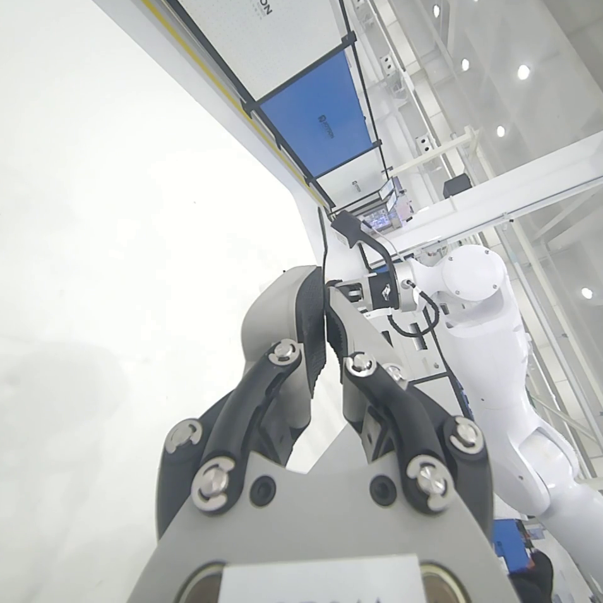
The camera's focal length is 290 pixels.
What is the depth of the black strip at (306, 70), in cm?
213.3
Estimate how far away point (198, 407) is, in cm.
25.5
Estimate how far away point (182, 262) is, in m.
0.307
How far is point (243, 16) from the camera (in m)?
1.706
